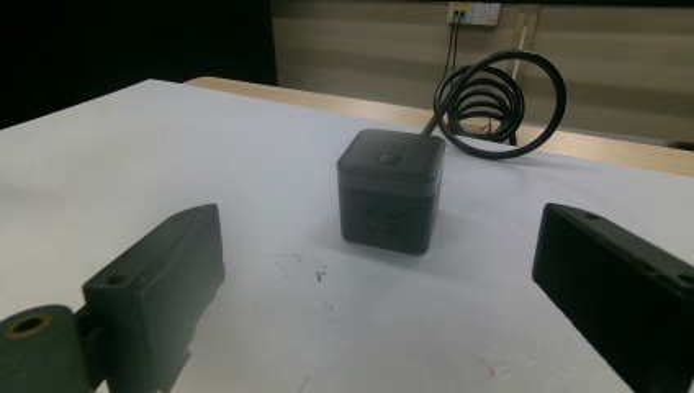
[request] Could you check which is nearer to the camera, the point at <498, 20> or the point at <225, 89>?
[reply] point at <225, 89>
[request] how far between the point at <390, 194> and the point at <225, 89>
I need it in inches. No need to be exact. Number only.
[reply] 18
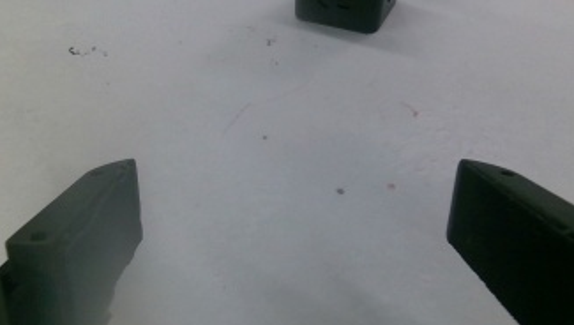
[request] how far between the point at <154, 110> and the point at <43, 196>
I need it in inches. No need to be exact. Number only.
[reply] 3
